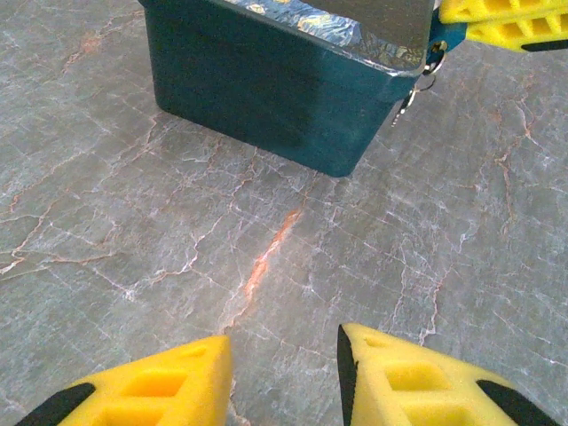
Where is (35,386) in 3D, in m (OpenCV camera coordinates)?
(-0.087, 0.062, 0.124)

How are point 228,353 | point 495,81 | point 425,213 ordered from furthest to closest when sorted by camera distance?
point 495,81 → point 425,213 → point 228,353

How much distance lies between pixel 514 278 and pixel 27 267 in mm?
238

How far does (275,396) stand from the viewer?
0.138 meters

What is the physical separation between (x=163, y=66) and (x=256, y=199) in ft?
0.263

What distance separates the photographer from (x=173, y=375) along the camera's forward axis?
71 mm

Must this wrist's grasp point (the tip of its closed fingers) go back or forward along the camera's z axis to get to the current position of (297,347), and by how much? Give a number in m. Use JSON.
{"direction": "forward", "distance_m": 0.055}

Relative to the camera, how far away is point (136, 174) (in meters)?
0.175

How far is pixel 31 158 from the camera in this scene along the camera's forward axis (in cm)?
16.8

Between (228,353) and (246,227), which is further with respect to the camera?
(246,227)

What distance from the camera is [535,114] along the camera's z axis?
274 mm

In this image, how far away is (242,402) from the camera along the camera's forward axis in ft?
0.441

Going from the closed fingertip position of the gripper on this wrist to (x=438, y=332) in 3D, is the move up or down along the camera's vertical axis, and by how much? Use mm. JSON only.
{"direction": "down", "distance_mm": 22}

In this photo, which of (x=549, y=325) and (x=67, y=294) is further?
(x=549, y=325)

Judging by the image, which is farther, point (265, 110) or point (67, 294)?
point (265, 110)

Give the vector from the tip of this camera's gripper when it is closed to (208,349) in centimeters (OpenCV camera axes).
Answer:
(-1.8, -0.3, -1.3)

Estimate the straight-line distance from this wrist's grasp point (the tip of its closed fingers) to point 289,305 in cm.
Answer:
6.4

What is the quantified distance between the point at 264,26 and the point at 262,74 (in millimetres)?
23

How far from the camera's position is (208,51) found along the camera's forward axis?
0.507 ft

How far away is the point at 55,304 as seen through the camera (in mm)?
138

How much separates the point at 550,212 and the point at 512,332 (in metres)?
0.096

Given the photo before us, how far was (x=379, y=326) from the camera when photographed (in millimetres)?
161

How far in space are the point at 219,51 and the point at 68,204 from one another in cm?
9.8

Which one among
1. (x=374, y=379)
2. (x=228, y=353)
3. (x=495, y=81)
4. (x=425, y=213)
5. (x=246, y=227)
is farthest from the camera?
(x=495, y=81)

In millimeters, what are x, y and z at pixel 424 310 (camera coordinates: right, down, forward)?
(71, 47, 169)

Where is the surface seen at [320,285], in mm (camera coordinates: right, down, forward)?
(19, 34, 165)

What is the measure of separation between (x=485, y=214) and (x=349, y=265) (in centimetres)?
10.0
